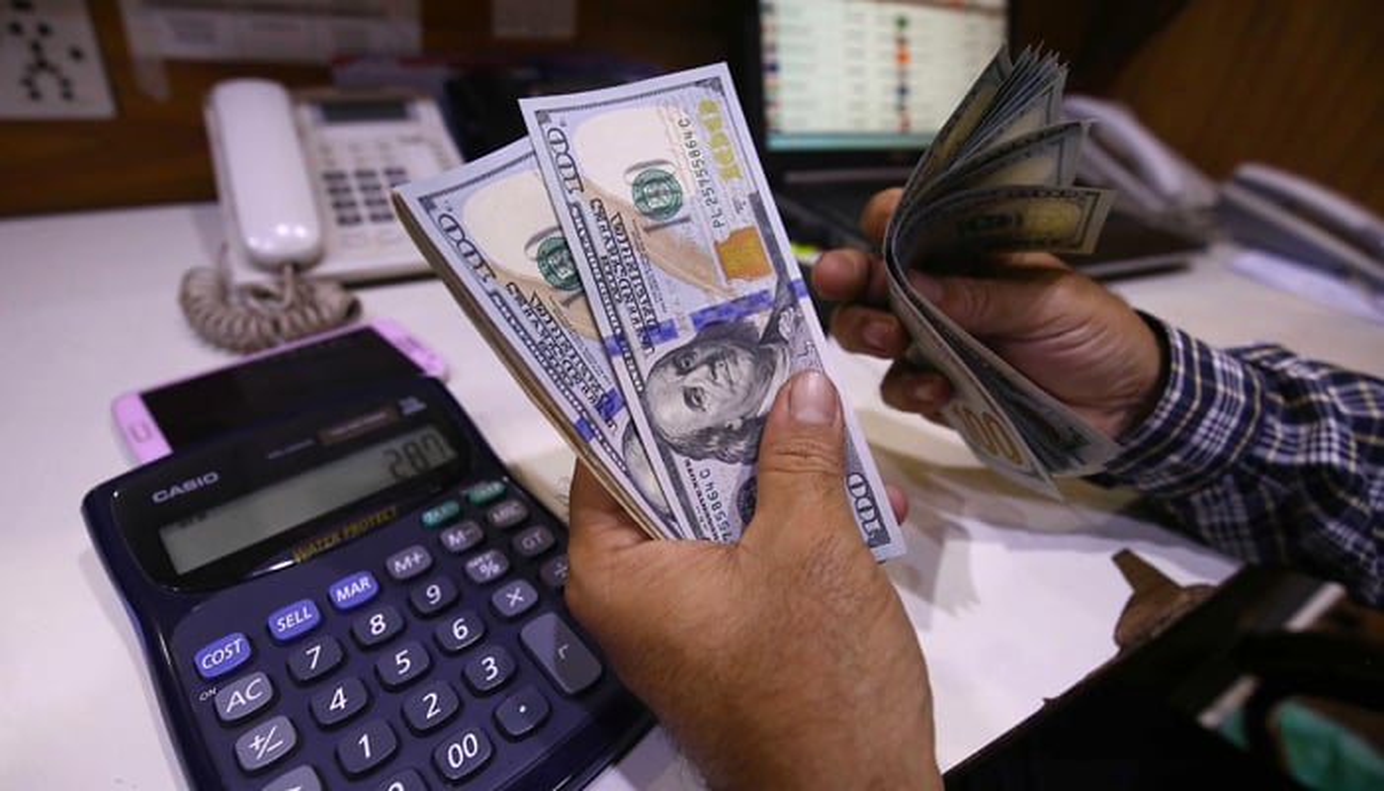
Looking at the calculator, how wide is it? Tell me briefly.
roughly 11cm
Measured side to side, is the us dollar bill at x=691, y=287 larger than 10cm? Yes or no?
No.
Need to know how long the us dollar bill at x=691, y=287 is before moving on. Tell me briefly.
Looks like 15cm.
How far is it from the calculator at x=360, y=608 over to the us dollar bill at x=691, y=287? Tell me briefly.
Around 12cm.
